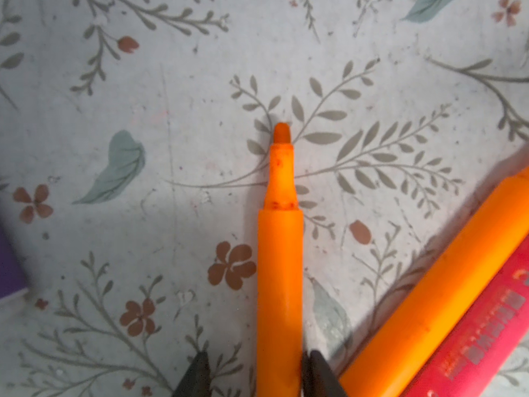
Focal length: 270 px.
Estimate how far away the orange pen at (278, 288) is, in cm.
9.0
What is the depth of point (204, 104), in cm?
9.3
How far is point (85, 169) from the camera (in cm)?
9.1
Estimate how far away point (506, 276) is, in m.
0.099
